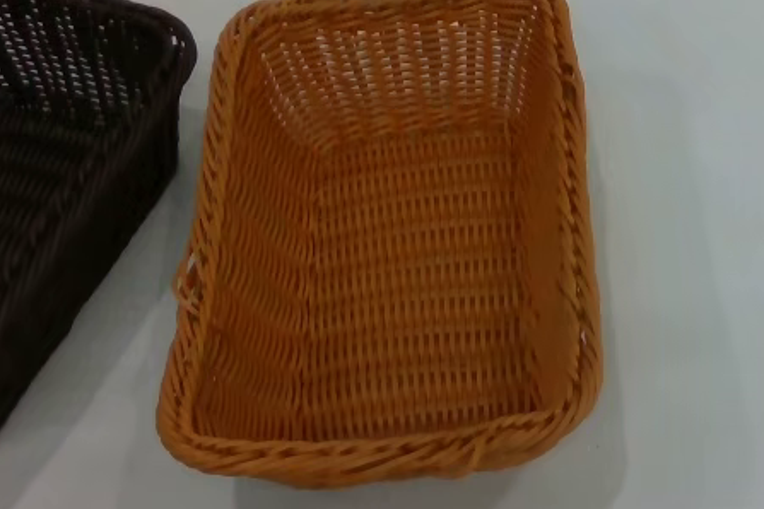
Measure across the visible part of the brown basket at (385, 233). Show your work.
Physical size ≈ 19.6 cm
Edge pixels: (192, 227), (590, 227)
Apparent size = 590 − 192 = 398 px
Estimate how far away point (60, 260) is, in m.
0.552
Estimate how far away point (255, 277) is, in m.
0.542
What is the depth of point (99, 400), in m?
0.570
